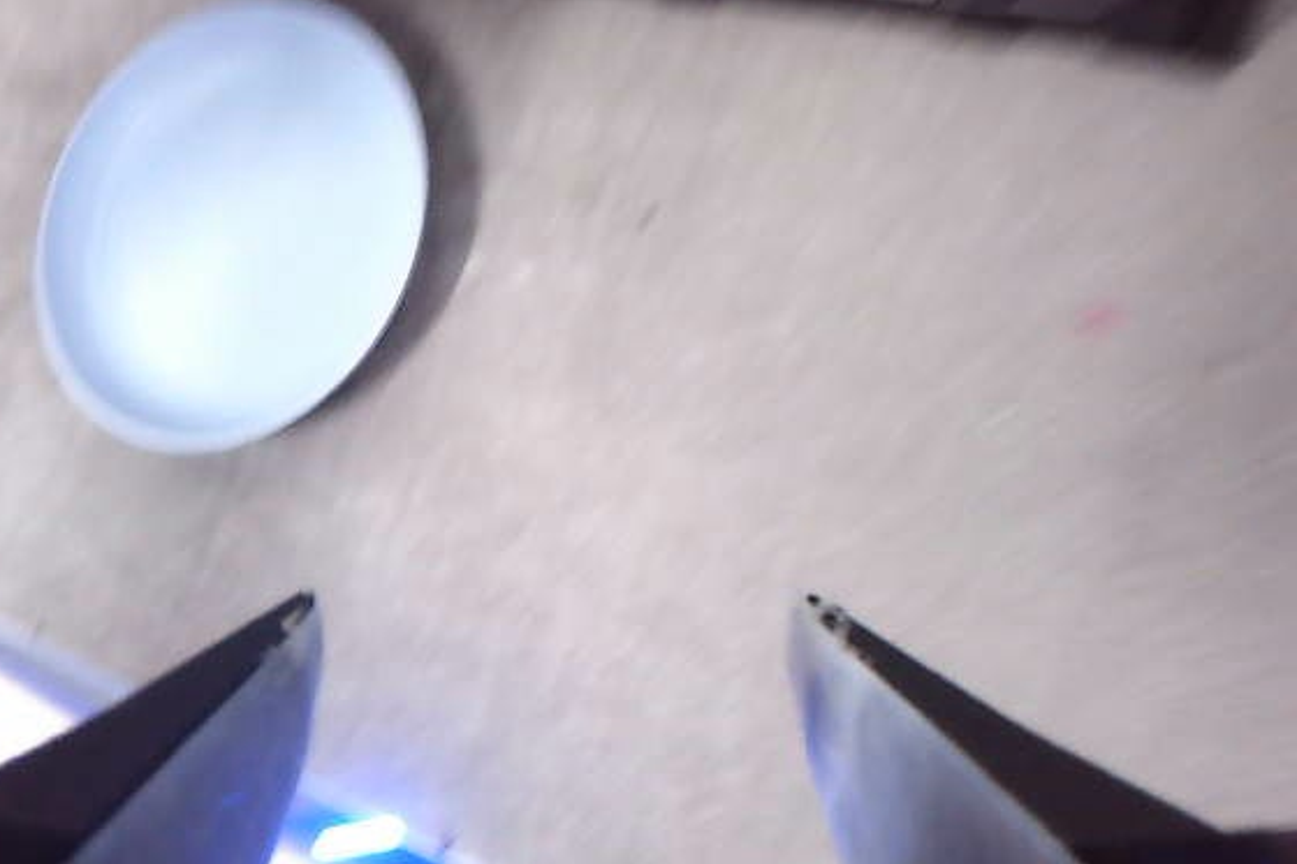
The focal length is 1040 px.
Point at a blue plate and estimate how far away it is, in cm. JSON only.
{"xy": [235, 214], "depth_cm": 46.8}
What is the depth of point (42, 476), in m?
0.48
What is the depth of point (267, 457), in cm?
44.4
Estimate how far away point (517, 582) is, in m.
0.39
